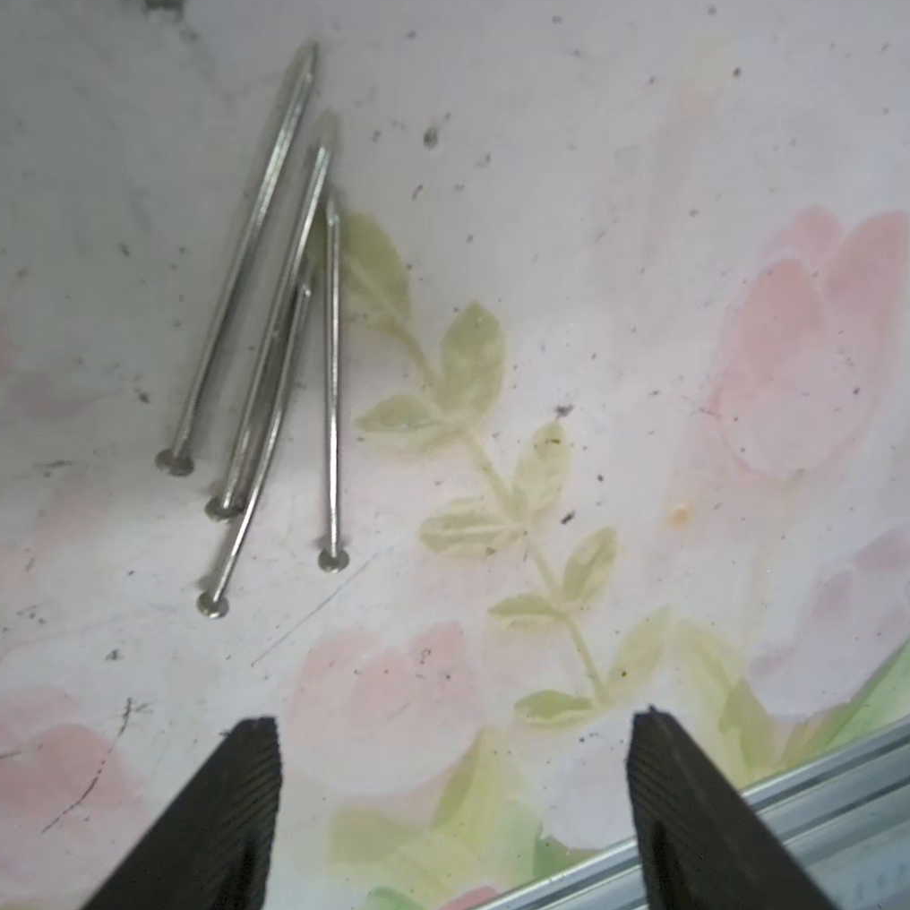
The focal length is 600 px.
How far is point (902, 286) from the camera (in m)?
0.146
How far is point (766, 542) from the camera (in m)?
0.173
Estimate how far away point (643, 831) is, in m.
0.095
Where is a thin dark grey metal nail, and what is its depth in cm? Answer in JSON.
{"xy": [224, 507], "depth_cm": 12.5}
